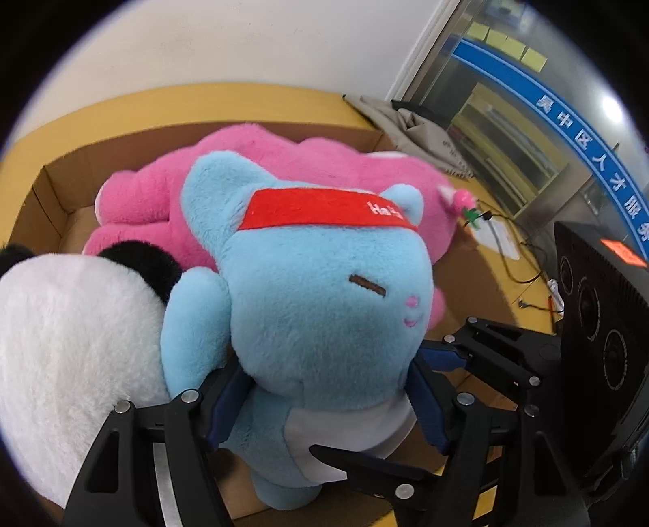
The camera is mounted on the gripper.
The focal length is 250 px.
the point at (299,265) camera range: 8.2 cm
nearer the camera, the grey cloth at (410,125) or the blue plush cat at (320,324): the blue plush cat
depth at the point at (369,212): 9.4 cm
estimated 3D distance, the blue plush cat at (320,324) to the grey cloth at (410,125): 61.9 cm
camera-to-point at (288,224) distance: 8.8 cm
